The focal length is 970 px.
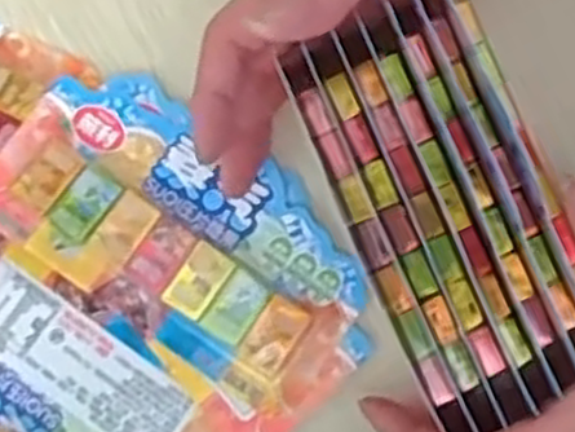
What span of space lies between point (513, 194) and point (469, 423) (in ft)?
0.259

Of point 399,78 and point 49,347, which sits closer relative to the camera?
point 399,78

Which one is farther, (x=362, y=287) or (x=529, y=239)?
(x=362, y=287)

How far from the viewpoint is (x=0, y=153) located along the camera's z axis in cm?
38.4

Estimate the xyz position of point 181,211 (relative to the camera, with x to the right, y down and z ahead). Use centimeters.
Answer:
(-3.9, -0.2, 37.7)

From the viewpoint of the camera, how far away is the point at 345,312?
0.370 metres

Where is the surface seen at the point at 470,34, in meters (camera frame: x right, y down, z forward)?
(0.066, -0.065, 0.338)

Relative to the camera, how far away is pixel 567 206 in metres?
0.329

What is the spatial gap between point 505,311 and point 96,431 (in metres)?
0.158

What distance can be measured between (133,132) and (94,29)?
0.049m

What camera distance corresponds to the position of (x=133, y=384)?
377 millimetres

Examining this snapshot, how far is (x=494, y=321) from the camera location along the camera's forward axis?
33.1 cm

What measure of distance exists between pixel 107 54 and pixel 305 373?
0.148 m

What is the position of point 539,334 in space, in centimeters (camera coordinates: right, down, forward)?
(8.6, 4.0, 32.7)

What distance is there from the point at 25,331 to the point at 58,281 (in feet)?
0.071

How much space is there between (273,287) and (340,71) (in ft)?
0.283

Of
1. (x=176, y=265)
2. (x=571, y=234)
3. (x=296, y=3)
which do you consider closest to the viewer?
(x=296, y=3)

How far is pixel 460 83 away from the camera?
1.108ft

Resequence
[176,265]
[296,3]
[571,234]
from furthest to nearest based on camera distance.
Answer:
[176,265] → [571,234] → [296,3]

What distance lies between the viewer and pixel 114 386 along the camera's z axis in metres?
0.378

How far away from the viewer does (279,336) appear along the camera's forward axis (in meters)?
0.363

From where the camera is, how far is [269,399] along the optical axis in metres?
0.363
